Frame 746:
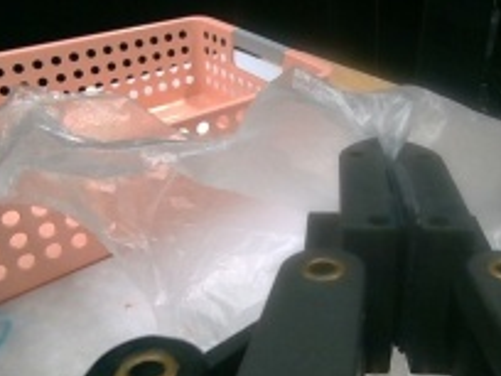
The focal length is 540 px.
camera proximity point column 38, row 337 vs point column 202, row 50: point column 38, row 337
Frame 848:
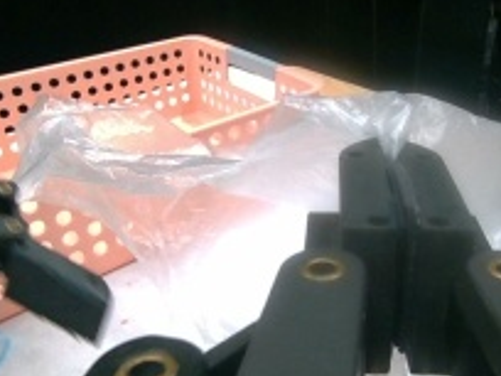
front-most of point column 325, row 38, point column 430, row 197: point column 430, row 197
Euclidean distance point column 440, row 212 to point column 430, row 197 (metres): 0.005
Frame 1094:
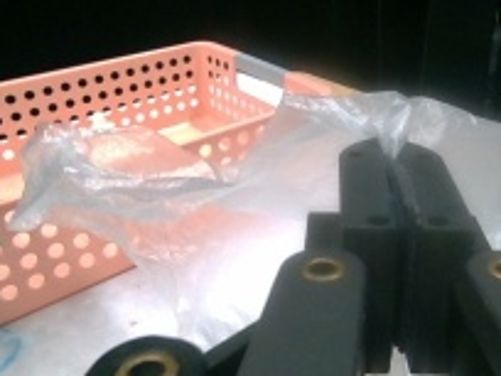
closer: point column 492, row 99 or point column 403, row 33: point column 403, row 33
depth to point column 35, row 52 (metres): 1.033
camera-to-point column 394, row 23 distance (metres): 1.467
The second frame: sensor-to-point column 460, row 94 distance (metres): 1.683
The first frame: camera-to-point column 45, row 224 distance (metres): 0.325
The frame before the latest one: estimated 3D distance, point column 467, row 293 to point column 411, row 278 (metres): 0.010
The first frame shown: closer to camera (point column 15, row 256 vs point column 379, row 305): point column 379, row 305
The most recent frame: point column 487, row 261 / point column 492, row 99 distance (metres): 1.905
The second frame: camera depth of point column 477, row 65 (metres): 1.674
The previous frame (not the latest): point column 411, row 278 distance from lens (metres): 0.076
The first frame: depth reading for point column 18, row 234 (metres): 0.321
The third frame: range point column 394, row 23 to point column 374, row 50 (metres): 0.094
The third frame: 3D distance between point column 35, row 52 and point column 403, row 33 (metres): 0.967
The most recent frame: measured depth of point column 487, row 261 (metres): 0.069
